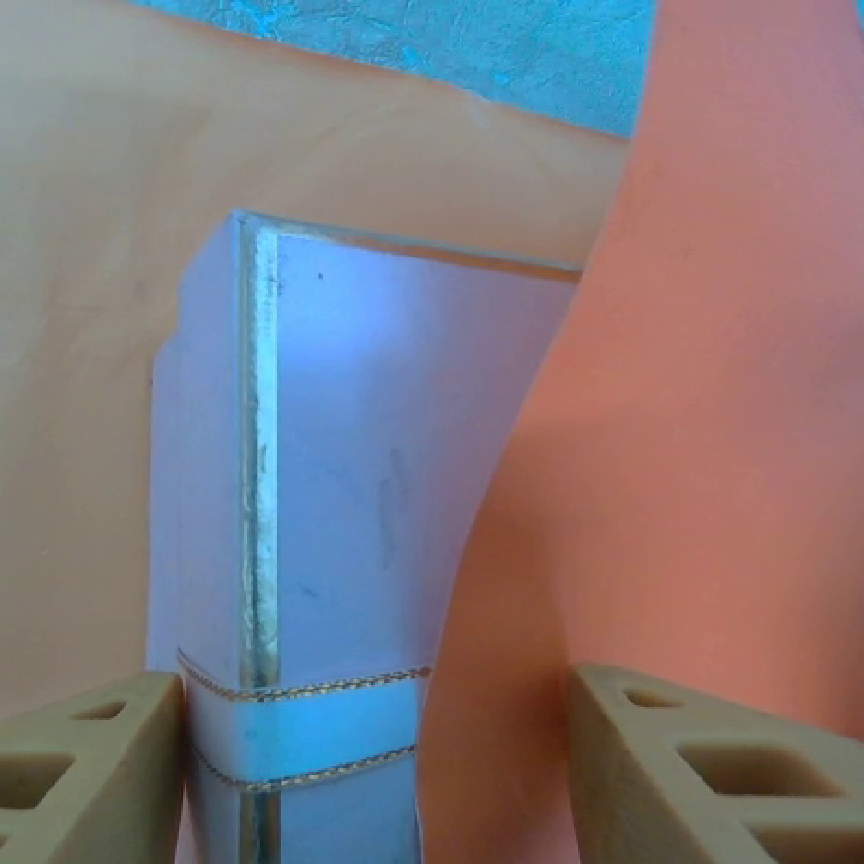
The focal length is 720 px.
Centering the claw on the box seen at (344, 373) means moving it 0.3 centimetres to the left and 4.3 centimetres up.
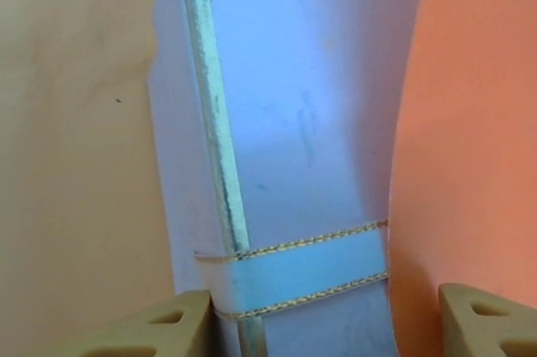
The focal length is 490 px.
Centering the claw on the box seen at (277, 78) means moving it 0.8 centimetres to the left and 4.5 centimetres up.
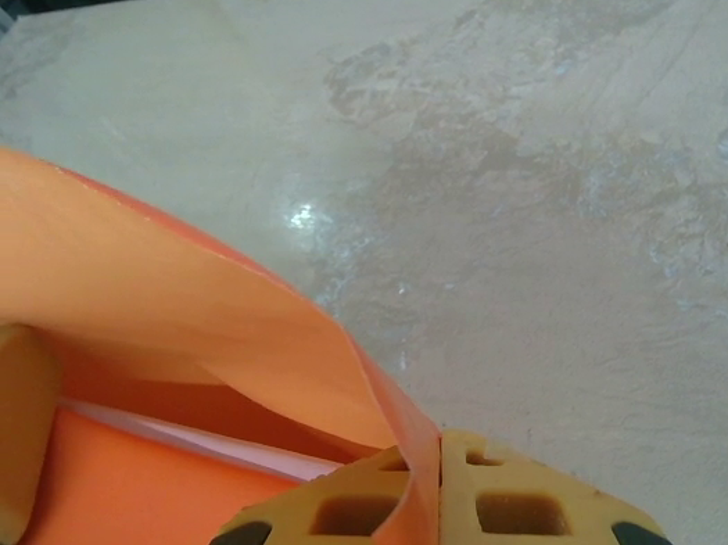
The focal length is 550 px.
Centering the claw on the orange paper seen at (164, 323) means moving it 6.0 centimetres to the left and 0.9 centimetres up.
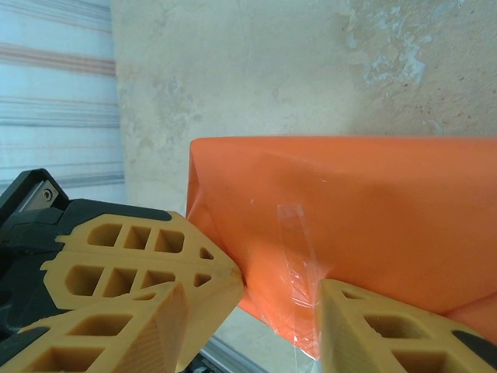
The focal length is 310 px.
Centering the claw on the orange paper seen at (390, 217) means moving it 3.5 centimetres to the right and 3.2 centimetres up.
